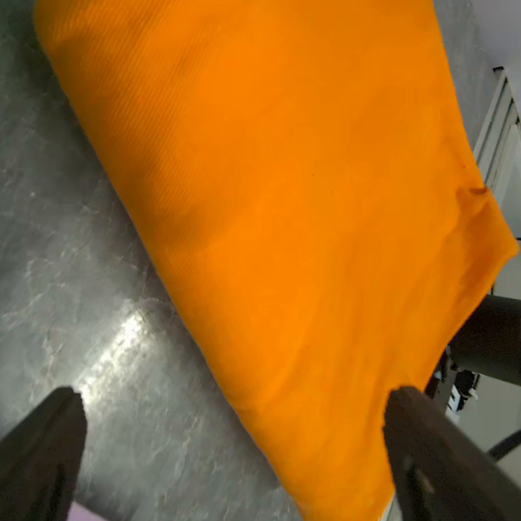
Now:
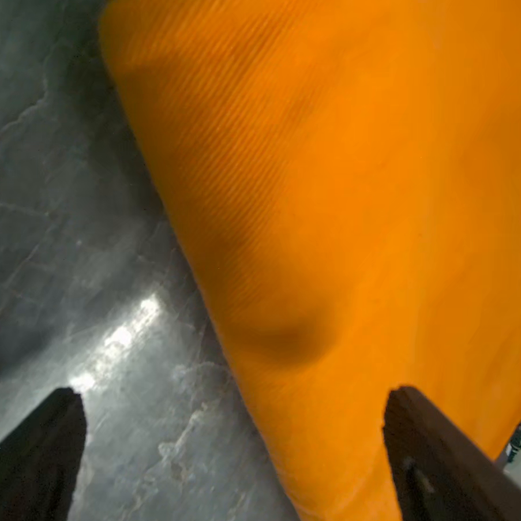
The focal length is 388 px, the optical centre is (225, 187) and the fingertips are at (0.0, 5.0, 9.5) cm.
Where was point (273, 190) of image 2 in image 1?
[171, 123]
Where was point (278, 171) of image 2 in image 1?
[173, 109]
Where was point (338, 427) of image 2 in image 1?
[252, 323]
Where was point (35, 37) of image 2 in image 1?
out of view
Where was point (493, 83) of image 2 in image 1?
[365, 61]
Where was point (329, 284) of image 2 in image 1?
[227, 200]
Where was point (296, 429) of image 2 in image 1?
[220, 326]
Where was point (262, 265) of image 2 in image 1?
[170, 184]
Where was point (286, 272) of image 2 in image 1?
[190, 189]
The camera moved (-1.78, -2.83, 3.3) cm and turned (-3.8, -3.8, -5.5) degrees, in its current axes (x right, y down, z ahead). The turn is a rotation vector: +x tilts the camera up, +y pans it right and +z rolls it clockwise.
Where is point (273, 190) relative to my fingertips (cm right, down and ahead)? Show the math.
In image 1: (171, 123)
Lens distortion: small
Corrected for the turn = (171, 123) rotated by (3.8, 3.8, 5.5) degrees = (204, 93)
Shift in y = 93 - 190 = -97 px
Pixels from centre = 93 - 187 = -94 px
Depth = (focal length * move down - pixels from centre * move ahead) / shift = (388 * (-2.83) - (-94) * 3.3) / (-97) = (-1098.04 - (-310.2)) / (-97) = -787.84 / (-97) = 8.1 cm
Right of the camera = (x - centre x) * depth / focal length = (273 - 225) * 8.1 / 388 = 1.0 cm
Down from the camera = (y - centre y) * depth / focal length = (190 - 187) * 8.1 / 388 = 0.1 cm
Offset = (right, down, depth) - fingertips = (1.0, 0.1, 8.1) - (0.0, 5.0, 9.5) = (1.0, -4.9, -1.4) cm
Between the fingers? no
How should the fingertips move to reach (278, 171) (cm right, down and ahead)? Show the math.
In image 1: (173, 109)
Lens distortion: small
Corrected for the turn = (173, 109) rotated by (3.8, 3.8, 5.5) degrees = (207, 79)
Shift in y = 79 - 171 = -92 px
Pixels from centre = 79 - 187 = -108 px
Depth = (focal length * move down - pixels from centre * move ahead) / shift = (388 * (-2.83) - (-108) * 3.3) / (-92) = (-1098.04 - (-356.4)) / (-92) = -741.64 / (-92) = 8.1 cm
Right of the camera = (x - centre x) * depth / focal length = (278 - 225) * 8.1 / 388 = 1.1 cm
Down from the camera = (y - centre y) * depth / focal length = (171 - 187) * 8.1 / 388 = -0.3 cm
Offset = (right, down, depth) - fingertips = (1.1, -0.3, 8.1) - (0.0, 5.0, 9.5) = (1.1, -5.3, -1.4) cm
Between the fingers? no
